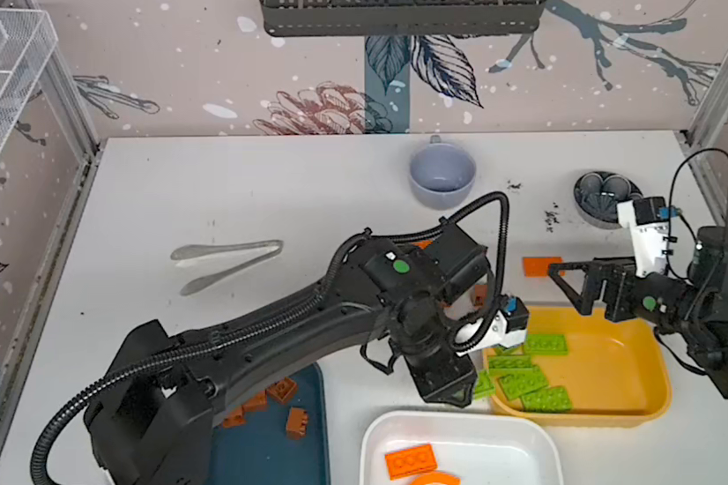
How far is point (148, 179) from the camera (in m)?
1.238
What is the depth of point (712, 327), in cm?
63.6
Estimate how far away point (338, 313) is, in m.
0.539
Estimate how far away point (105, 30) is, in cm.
111.8
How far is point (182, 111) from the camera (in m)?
1.245
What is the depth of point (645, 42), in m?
1.140
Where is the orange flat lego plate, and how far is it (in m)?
(418, 458), 0.844 m
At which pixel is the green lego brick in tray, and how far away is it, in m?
(516, 387), 0.904 m
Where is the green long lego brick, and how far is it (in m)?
(556, 397), 0.898 m
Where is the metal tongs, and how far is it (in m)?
(276, 245), 1.086 m
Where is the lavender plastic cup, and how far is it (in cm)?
(442, 174), 115.3 cm
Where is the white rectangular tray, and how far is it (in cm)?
(441, 482), 82.8 cm
